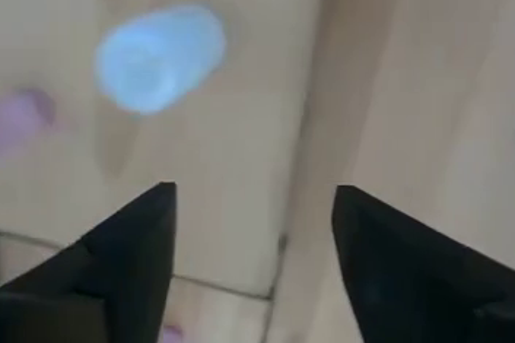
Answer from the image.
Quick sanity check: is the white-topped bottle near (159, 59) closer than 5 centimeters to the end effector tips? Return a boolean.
false
